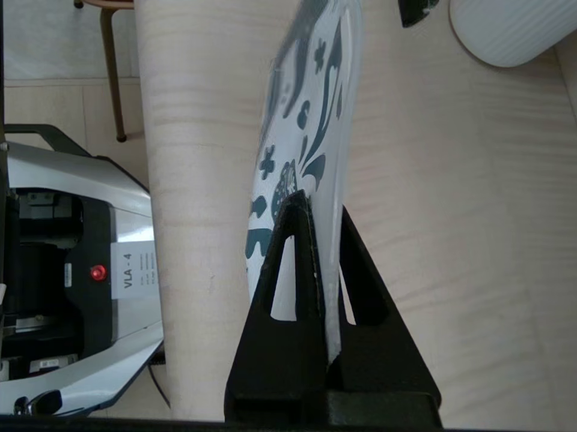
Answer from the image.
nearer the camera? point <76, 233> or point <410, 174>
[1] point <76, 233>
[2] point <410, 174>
[2]

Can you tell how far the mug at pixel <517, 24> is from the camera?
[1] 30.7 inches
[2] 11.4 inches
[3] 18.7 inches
[2]

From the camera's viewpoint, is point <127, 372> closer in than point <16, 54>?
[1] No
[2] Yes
[2]

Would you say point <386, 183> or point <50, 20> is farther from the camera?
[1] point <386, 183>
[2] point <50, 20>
[2]

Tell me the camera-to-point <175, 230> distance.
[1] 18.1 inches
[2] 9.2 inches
[2]

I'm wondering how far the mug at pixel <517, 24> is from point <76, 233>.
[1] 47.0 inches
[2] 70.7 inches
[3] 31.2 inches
[3]

